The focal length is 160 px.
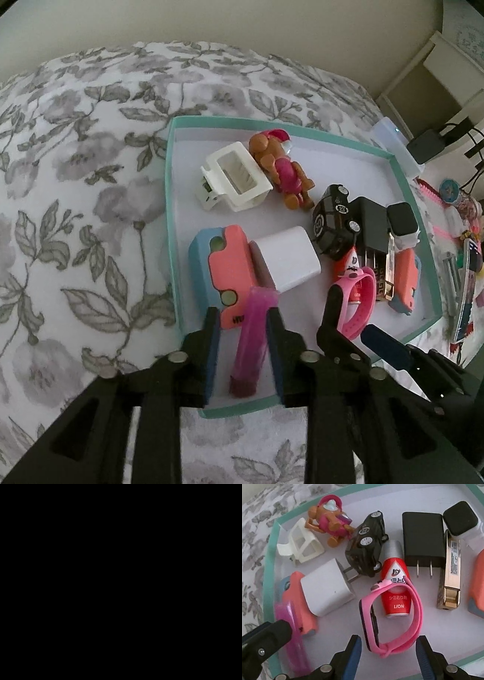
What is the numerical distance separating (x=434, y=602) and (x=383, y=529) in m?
0.093

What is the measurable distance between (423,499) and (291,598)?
0.679 ft

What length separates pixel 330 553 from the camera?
7.33 inches

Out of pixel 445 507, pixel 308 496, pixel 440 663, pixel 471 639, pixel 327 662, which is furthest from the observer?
pixel 308 496

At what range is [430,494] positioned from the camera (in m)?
0.187

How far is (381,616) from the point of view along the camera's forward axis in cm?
14.6

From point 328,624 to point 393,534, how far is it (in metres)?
0.123

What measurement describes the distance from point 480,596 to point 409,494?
166 millimetres

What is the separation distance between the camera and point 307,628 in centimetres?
14.0

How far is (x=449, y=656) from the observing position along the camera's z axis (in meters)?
0.117

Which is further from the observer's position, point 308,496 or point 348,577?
point 308,496

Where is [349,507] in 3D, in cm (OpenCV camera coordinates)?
(-2.2, -10.7, 20.8)

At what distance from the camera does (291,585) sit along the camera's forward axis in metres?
0.161

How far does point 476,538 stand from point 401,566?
76 millimetres

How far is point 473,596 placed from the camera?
0.116 m

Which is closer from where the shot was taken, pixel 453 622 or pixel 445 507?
pixel 453 622

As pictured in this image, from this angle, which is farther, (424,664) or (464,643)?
(464,643)

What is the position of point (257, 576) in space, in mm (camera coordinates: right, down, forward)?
(-175, -14, 218)

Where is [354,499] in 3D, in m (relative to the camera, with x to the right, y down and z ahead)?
(-0.016, -0.121, 0.206)

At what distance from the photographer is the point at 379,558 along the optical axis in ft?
0.504

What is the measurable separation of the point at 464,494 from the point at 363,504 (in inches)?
6.08

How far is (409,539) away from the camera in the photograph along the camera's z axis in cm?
13.5

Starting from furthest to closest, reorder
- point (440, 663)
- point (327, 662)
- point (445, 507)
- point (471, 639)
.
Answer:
point (445, 507) → point (327, 662) → point (471, 639) → point (440, 663)
